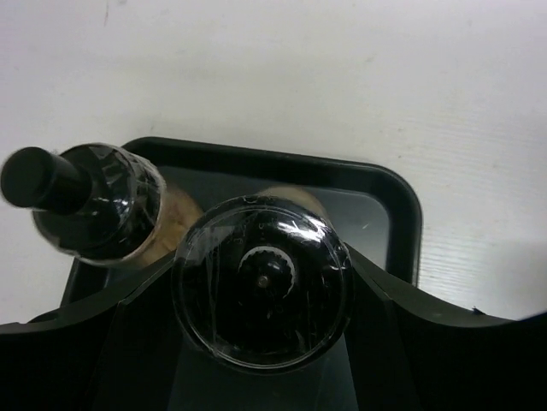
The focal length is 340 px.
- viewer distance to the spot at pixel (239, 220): 11 centimeters
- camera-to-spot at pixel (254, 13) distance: 31 centimeters
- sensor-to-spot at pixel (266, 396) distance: 23 centimeters
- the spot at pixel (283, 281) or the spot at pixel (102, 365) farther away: The spot at pixel (283, 281)
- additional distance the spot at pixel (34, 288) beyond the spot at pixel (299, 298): 16 centimeters
